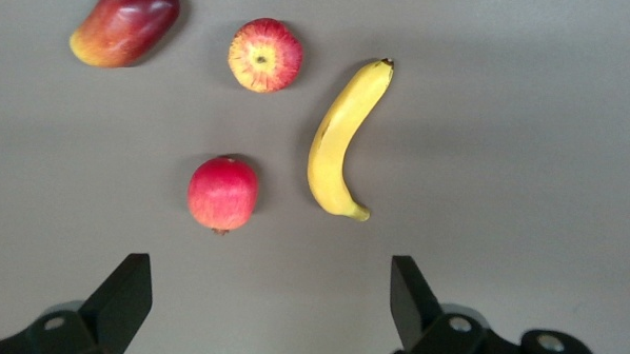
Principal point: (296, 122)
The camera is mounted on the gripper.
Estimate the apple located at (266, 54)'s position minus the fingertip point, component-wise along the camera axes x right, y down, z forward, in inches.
(-0.7, -5.0, 8.9)
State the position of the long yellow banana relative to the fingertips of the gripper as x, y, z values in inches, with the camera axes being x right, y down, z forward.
(3.2, -3.7, 10.3)
